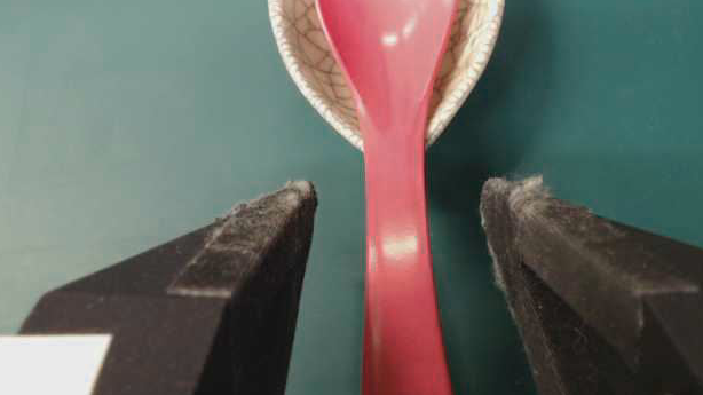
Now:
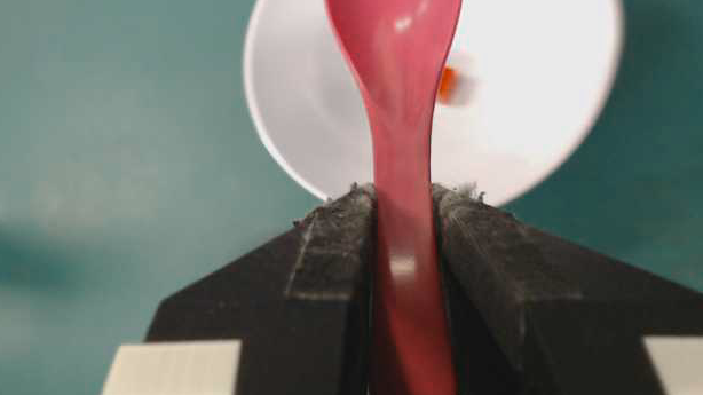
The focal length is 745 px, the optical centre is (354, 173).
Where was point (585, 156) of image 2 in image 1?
out of view
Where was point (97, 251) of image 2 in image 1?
out of view
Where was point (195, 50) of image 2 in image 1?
out of view
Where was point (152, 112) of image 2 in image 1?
out of view
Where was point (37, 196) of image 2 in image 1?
out of view
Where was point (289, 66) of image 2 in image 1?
out of view
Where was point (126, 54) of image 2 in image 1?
out of view
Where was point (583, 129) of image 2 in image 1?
out of view
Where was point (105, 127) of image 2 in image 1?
out of view
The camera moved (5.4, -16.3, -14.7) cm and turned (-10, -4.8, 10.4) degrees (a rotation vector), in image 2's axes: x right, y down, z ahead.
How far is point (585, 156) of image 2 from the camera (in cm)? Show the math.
Match in image 1: out of view, so can't triangulate
Depth by eye ≈ 33.6 cm
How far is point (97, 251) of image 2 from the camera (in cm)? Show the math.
Match in image 1: out of view, so can't triangulate
Depth by eye ≈ 39.3 cm
